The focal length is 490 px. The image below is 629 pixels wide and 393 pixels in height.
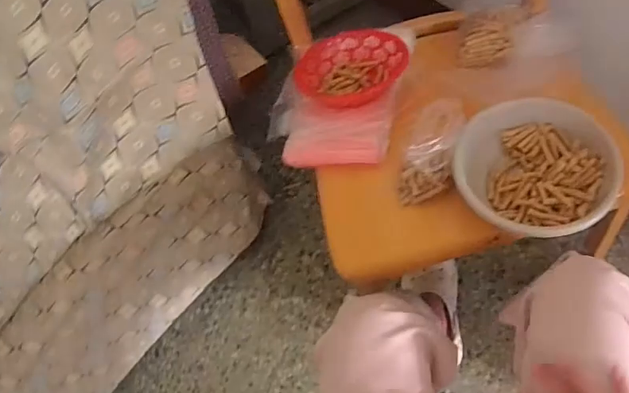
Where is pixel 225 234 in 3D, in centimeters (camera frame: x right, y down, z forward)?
(-19.0, 7.3, 102.4)

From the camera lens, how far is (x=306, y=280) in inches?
43.14

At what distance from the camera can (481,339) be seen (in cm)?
91.1

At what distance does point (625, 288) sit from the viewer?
1.269 feet

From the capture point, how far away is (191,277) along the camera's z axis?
1028 millimetres

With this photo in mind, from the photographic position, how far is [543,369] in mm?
386

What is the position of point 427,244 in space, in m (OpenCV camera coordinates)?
(0.133, 0.056, 0.561)

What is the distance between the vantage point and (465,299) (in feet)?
3.221

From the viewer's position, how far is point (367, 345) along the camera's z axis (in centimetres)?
42.6

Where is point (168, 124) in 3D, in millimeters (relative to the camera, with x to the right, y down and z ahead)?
(-236, -116, 744)

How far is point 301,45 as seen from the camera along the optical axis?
737 mm

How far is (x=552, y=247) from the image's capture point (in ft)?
3.114
